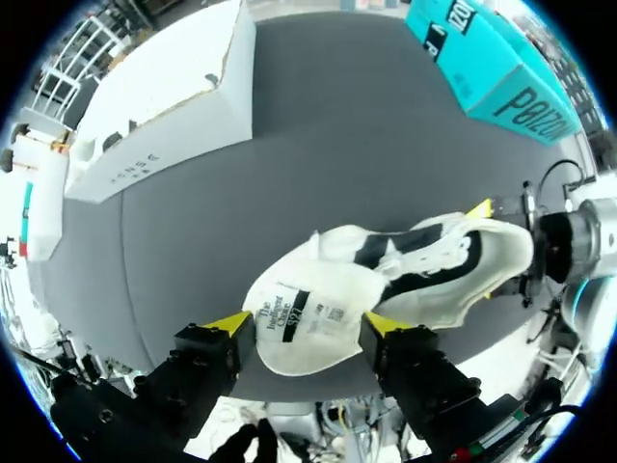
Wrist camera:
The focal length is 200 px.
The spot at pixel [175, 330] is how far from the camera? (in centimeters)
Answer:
approx. 23 centimeters
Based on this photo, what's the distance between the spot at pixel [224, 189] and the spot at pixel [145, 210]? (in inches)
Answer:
approx. 6 inches
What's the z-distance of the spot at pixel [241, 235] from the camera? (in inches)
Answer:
approx. 9 inches
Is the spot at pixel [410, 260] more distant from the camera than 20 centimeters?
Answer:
no
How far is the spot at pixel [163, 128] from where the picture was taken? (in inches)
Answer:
approx. 6 inches
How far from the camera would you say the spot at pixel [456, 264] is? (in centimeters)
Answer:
approx. 18 centimeters
